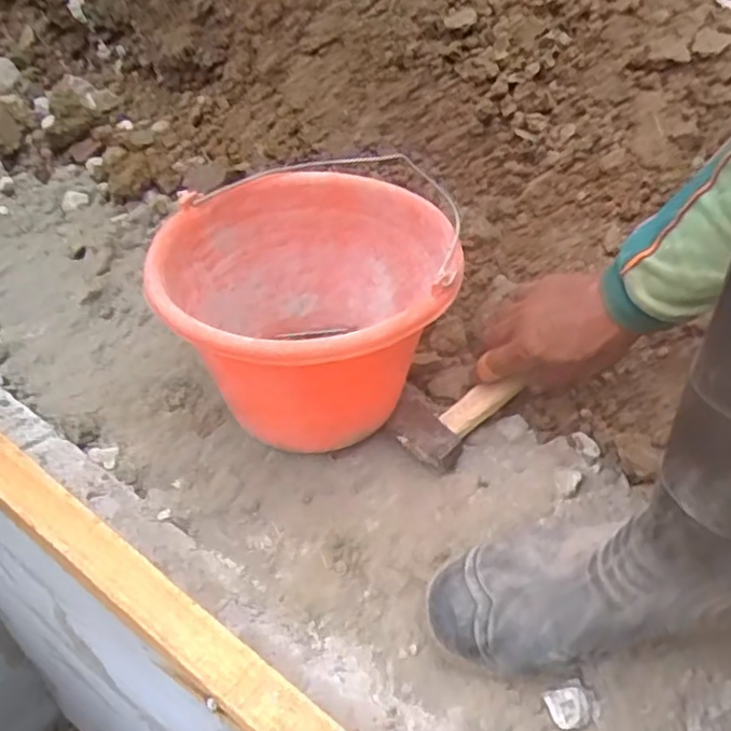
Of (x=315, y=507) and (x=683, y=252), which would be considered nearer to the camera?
(x=683, y=252)

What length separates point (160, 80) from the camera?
3.128 ft

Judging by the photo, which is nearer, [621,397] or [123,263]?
[621,397]

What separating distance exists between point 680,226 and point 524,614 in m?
0.290

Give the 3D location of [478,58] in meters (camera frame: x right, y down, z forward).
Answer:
(0.129, -0.350, 0.811)

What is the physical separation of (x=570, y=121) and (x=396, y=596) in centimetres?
52.5

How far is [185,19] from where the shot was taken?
0.909 meters

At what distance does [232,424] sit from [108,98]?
0.573m

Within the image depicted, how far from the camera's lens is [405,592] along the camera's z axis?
557 millimetres

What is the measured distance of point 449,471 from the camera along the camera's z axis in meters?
0.620

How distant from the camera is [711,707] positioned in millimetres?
505

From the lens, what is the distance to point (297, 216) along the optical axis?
2.183 ft

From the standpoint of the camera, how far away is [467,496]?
60.5cm

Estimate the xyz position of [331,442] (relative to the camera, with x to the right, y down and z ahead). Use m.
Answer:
(-0.030, 0.067, 0.621)

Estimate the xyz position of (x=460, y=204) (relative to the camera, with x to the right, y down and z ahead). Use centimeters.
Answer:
(10.5, -17.8, 78.5)

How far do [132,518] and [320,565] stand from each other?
0.166m

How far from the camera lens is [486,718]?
49.7 cm

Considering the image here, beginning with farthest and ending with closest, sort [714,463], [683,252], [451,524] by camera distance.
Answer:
[451,524]
[683,252]
[714,463]

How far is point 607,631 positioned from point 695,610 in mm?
58

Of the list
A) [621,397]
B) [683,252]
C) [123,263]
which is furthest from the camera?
[123,263]

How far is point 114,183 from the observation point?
85.1cm

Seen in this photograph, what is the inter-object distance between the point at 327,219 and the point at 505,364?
0.216m

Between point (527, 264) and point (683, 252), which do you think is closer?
point (683, 252)
